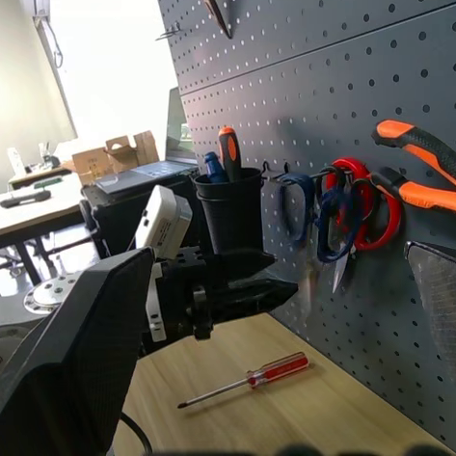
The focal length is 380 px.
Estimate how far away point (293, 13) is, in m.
0.35
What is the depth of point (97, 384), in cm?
7.0
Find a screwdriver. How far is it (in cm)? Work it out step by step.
Position in the image: (297, 362)
Edge pixels: (179, 407), (306, 358)
Size in pixels = √((306 − 179)² + (407 − 358)²) = 136 px
Physical size ≈ 17.7 cm
Distance = focal length × physical size / size in pixels = 380 × 17.7 / 136 = 49.5 cm
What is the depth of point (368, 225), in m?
0.35
